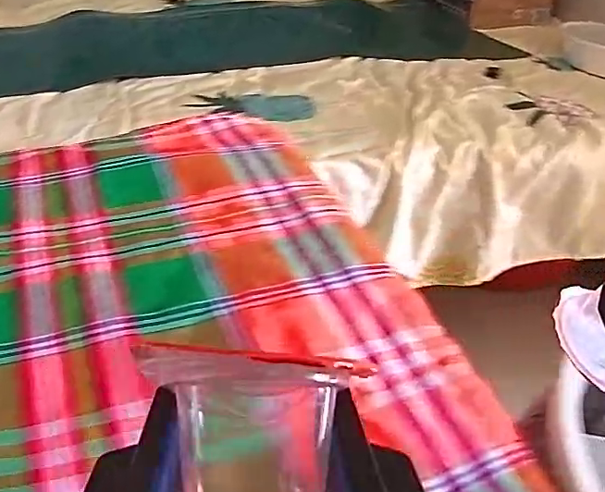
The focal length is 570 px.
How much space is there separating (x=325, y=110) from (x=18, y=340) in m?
0.533

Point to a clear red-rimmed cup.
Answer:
(248, 478)

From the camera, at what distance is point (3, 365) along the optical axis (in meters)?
0.254

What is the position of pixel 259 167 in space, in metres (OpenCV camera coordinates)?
(-0.032, -0.059, 0.424)

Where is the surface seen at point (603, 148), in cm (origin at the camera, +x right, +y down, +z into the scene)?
(43.4, -14.0, 72.8)

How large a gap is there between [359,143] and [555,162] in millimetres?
278

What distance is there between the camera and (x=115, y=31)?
94.6cm

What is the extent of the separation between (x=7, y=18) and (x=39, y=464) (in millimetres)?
1093

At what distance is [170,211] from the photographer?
0.373m

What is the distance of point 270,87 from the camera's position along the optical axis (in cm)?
77.5

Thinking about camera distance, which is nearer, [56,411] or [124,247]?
[56,411]

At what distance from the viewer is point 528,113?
0.782 m

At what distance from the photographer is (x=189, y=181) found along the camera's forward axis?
1.308 ft

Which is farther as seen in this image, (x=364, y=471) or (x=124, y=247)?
(x=124, y=247)

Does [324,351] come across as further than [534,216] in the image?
No

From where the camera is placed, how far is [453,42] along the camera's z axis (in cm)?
110.2

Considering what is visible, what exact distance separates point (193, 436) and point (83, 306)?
212 millimetres

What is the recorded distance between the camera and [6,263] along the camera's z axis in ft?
1.023
